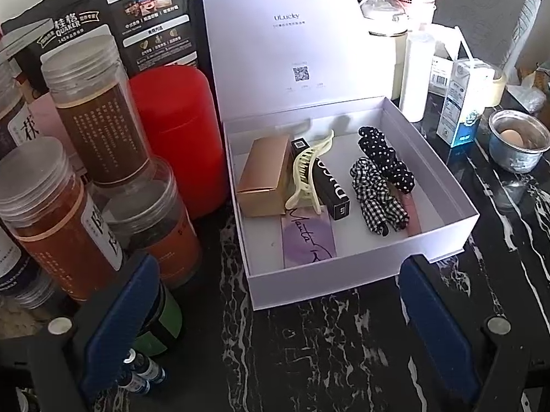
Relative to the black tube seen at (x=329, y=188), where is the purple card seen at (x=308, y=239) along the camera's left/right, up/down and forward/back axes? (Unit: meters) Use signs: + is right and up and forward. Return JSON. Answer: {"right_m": -0.025, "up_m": -0.047, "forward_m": -0.035}
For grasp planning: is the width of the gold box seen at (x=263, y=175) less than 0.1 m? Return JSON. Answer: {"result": true}
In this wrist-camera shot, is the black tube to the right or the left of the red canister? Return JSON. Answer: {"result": "right"}
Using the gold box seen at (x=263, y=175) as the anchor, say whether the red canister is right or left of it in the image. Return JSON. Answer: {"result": "left"}
